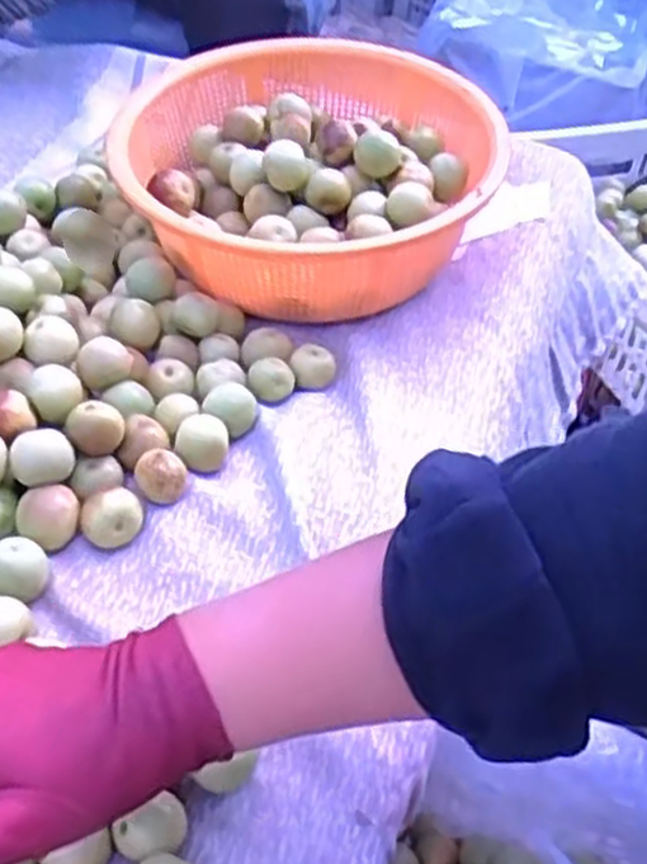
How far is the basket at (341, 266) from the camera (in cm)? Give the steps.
Edge pixels: (104, 157), (510, 157)
Real size ≈ 28.5 cm
Apparent size = 510 - 104 = 406 px
Focal length ≈ 950 px
Depth = focal length · real size / apparent size = 950 · 28.5 / 406 = 66.7 cm
